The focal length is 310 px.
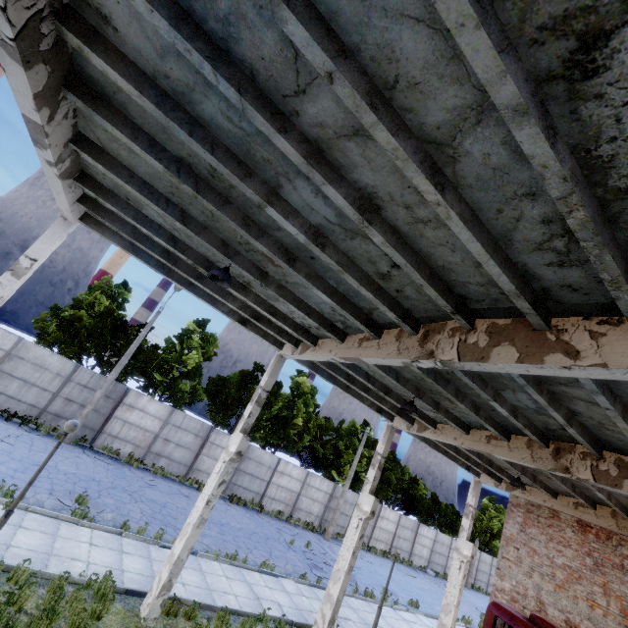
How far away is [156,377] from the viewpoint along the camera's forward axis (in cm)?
2216

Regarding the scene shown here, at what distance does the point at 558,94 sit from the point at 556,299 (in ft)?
8.91

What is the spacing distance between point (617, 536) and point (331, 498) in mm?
19055

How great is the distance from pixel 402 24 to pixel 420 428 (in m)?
12.1

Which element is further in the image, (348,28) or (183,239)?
(183,239)

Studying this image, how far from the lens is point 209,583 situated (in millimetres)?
10906

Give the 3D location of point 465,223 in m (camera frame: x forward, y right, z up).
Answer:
(3.44, 1.66, 0.99)

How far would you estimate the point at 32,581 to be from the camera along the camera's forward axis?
7.10 metres

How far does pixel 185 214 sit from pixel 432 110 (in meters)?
4.95

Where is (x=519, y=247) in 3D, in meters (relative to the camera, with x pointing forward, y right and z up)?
(3.70, 2.42, 0.78)

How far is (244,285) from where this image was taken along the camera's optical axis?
8.07 metres

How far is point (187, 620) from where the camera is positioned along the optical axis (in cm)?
865

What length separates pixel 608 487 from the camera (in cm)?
737

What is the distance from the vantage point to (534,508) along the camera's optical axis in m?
14.3

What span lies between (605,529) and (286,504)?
63.3ft

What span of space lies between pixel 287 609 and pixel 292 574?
3588 mm

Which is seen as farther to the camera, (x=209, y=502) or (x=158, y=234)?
(x=209, y=502)

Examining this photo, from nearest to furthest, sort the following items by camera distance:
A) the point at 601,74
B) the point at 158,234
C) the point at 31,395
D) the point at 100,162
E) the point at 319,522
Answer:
the point at 601,74, the point at 100,162, the point at 158,234, the point at 31,395, the point at 319,522

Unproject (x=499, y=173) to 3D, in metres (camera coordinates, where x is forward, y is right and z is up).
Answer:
(3.03, 1.80, 1.36)

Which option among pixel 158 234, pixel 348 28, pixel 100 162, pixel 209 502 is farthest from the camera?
pixel 209 502

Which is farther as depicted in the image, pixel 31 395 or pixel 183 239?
pixel 31 395

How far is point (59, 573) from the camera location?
25.7ft

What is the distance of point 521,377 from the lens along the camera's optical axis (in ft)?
19.6
